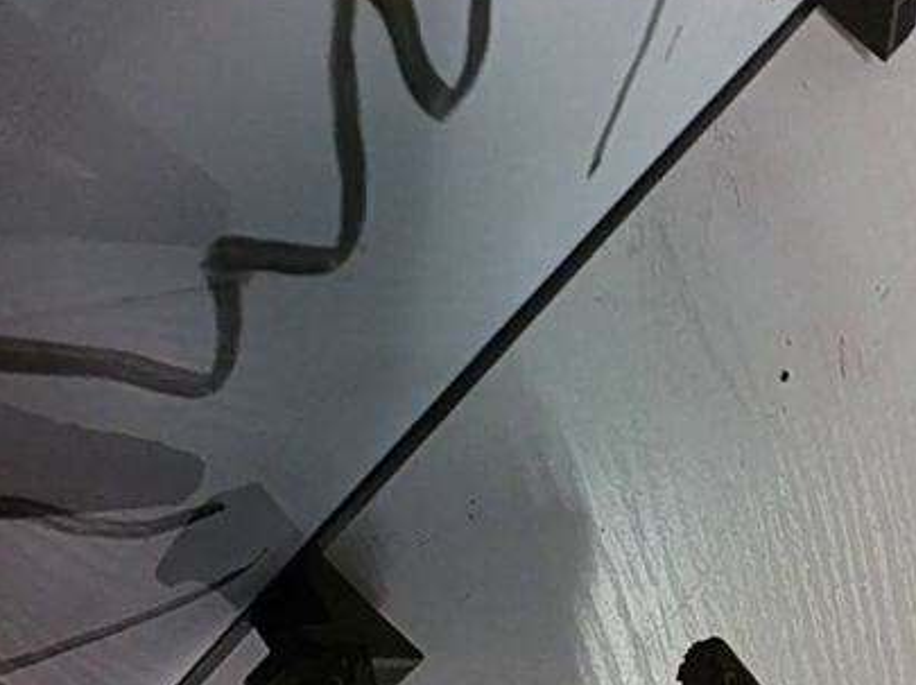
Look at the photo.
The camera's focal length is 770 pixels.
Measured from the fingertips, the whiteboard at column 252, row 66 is 83 mm away.
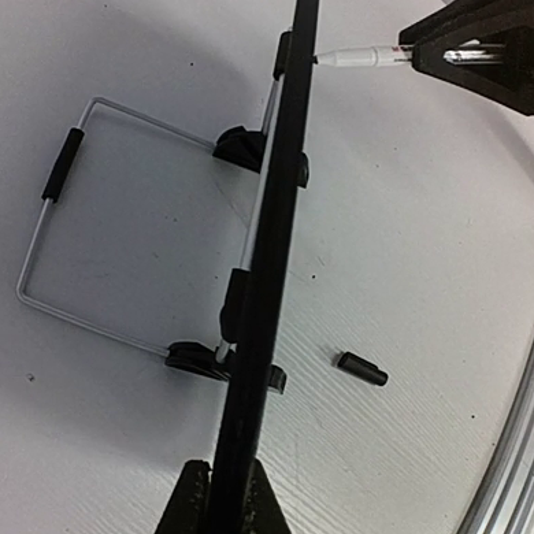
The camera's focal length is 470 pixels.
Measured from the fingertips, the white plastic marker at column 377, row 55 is 191 mm away.
